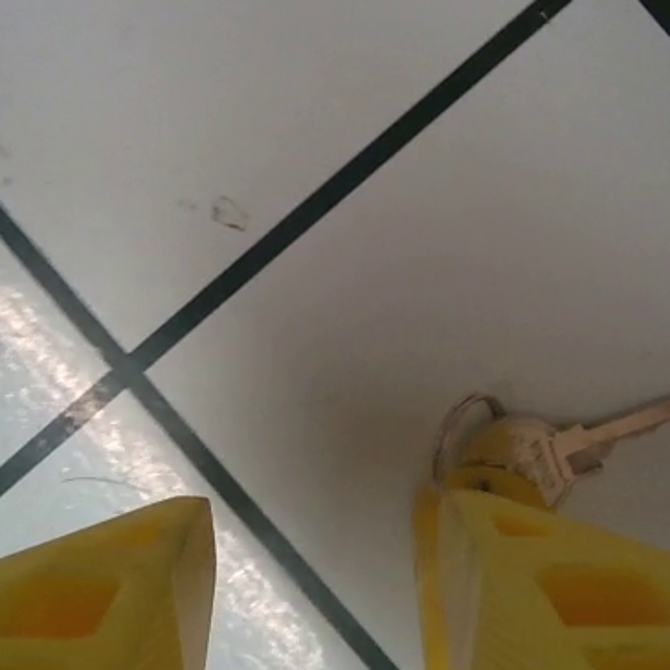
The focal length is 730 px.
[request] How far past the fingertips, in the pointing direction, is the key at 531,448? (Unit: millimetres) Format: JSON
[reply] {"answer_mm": 21}
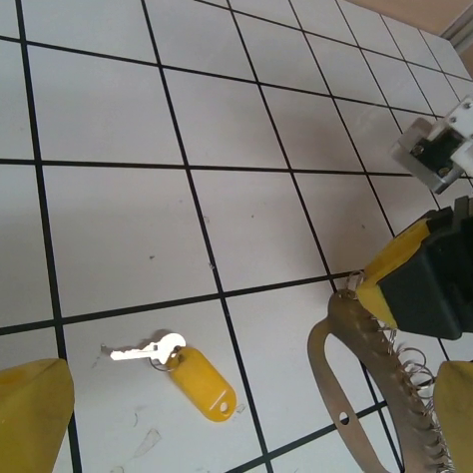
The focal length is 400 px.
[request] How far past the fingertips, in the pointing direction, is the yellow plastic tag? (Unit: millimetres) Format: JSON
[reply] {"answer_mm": 97}
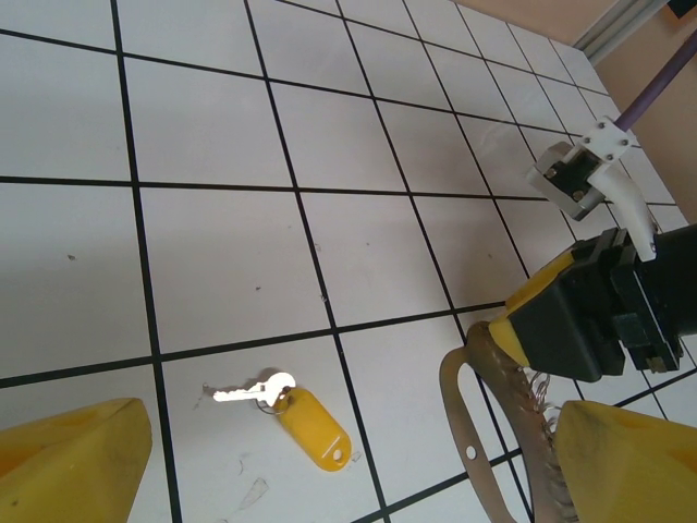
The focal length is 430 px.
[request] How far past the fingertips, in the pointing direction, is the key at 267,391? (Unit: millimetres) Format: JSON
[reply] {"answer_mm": 101}
